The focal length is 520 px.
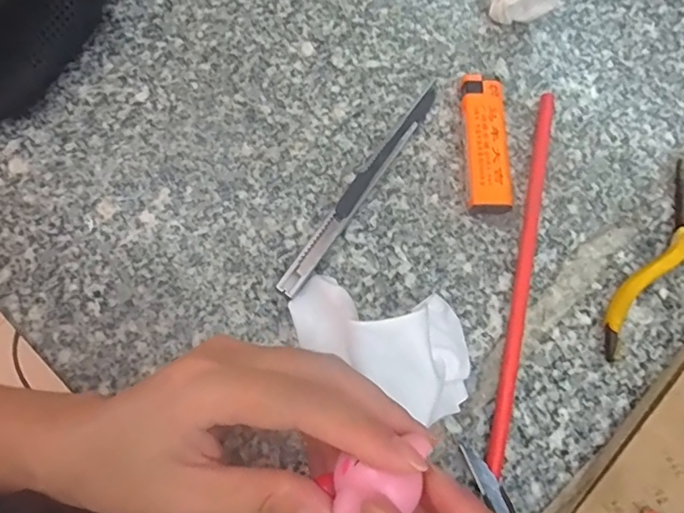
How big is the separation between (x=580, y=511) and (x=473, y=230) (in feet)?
0.473

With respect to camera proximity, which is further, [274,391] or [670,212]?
[670,212]

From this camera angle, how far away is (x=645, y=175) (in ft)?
0.968

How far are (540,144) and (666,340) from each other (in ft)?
0.404

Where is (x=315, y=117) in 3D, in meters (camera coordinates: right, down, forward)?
(-0.015, -0.081, 0.302)

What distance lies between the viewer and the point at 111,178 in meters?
0.290

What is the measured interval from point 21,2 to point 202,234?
0.159 meters

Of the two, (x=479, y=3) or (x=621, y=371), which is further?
(x=479, y=3)

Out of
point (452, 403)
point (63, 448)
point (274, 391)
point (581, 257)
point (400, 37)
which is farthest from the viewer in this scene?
point (400, 37)

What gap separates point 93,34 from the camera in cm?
31.1

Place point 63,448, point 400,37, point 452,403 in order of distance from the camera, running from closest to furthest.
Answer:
point 63,448, point 452,403, point 400,37

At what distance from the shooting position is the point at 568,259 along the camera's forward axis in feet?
0.924

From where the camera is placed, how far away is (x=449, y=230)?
0.285m

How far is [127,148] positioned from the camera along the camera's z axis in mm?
295

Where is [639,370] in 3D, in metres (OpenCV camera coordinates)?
(0.152, 0.058, 0.266)

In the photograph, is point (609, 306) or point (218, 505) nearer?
point (218, 505)

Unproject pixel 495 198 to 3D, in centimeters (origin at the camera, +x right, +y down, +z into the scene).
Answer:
(8.1, -3.1, 27.7)

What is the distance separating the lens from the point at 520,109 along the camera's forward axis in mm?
305

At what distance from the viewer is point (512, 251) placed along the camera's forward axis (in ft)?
0.927

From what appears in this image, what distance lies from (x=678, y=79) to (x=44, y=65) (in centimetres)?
37.0

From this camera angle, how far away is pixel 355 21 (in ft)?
1.050

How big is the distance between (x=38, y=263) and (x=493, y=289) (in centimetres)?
24.1

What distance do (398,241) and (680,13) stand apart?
23.4 centimetres
